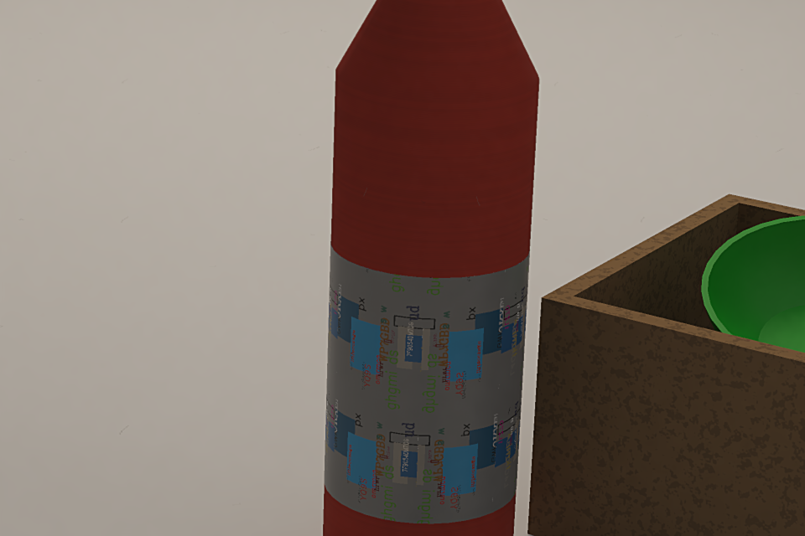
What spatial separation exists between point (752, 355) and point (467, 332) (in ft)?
0.418

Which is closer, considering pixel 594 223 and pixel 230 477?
pixel 230 477

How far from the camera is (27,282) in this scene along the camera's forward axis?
56.73 inches

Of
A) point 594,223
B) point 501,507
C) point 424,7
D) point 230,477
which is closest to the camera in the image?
point 424,7

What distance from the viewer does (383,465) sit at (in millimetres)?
1048

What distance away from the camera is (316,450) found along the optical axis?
1.223 metres

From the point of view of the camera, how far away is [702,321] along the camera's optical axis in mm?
1237

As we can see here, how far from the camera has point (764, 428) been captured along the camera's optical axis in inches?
41.49

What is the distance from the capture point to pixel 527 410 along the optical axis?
128.2 cm

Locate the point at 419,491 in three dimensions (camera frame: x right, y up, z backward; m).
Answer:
(0.008, -0.098, -1.048)

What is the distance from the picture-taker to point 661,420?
1.082 m

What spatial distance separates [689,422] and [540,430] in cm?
7.9

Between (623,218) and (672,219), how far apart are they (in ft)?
0.109

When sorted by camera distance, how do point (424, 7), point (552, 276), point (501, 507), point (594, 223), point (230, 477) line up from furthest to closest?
point (594, 223) > point (552, 276) > point (230, 477) > point (501, 507) > point (424, 7)

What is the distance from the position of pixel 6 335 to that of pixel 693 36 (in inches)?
35.62

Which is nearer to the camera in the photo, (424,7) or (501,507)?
(424,7)

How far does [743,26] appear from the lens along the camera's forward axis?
6.986 feet

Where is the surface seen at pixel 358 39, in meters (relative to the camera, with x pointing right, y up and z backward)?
(-0.019, 0.097, -1.017)

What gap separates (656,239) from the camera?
1183 mm

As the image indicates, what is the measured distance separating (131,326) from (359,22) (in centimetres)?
76.5

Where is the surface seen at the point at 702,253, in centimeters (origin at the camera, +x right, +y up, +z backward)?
(15.3, 0.7, -121.9)

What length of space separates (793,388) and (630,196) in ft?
2.015

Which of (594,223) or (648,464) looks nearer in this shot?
(648,464)
